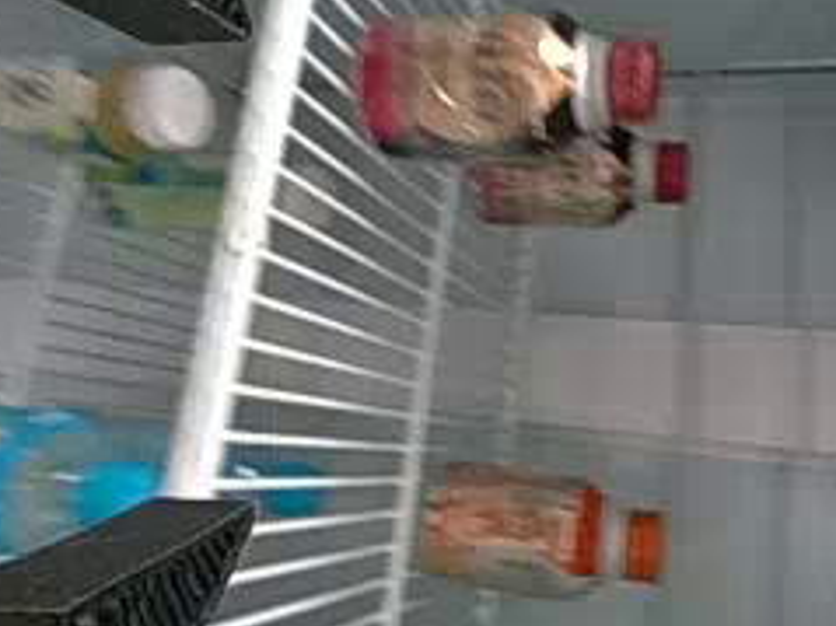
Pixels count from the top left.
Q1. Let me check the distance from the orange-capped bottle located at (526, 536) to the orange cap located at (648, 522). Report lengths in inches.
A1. about 2.6 inches

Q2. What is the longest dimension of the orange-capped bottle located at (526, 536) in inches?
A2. about 5.0 inches

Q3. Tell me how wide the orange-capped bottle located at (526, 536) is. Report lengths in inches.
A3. about 2.5 inches

